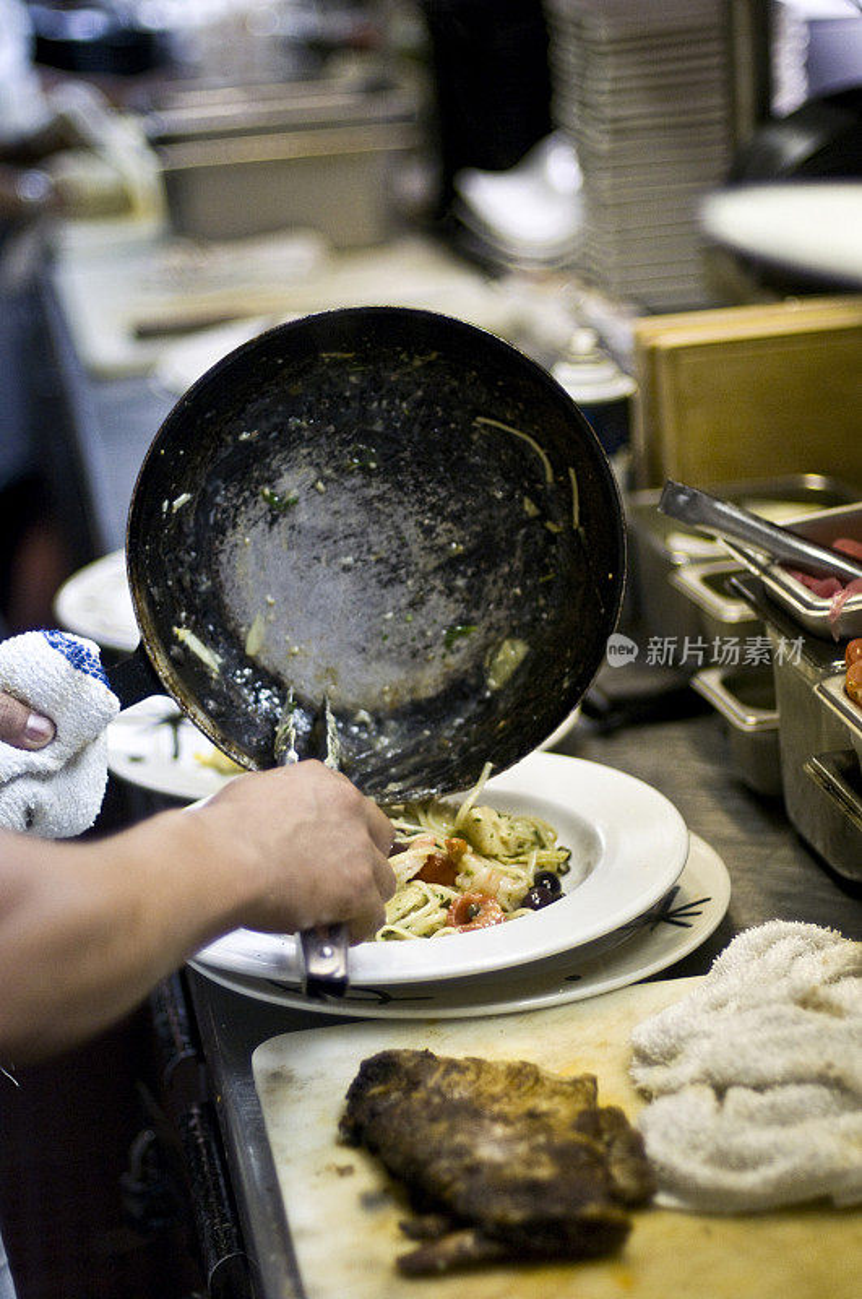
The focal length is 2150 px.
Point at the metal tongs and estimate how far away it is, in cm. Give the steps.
Pixel: (335, 934)
Endpoints: (293, 694), (328, 996)
Apparent size = sqrt((328 - 293)^2 + (996 - 694)^2) = 304 px
Real size: about 14.9 cm
Depth = focal length * real size / apparent size = 2150 * 14.9 / 304 = 105.4 cm
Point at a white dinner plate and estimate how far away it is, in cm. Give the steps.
Pixel: (538, 981)
Endpoints: (206, 976), (723, 913)
Apparent size = sqrt((723 - 206)^2 + (976 - 913)^2) = 521 px
Real size: about 28.2 cm
Depth = focal length * real size / apparent size = 2150 * 28.2 / 521 = 116.4 cm
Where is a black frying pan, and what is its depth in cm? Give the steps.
Pixel: (374, 551)
Endpoints: (130, 541), (622, 556)
Apparent size = sqrt((622 - 130)^2 + (556 - 541)^2) = 492 px
Real size: about 28.9 cm
Depth = focal length * real size / apparent size = 2150 * 28.9 / 492 = 126.3 cm
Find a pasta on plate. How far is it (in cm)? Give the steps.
Pixel: (468, 867)
Endpoints: (398, 882), (567, 848)
Apparent size = sqrt((567 - 398)^2 + (882 - 848)^2) = 172 px
Real size: about 10.1 cm
Depth = focal length * real size / apparent size = 2150 * 10.1 / 172 = 126.2 cm
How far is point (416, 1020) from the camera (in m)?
1.141
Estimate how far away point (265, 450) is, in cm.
124.8
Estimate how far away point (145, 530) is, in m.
1.220
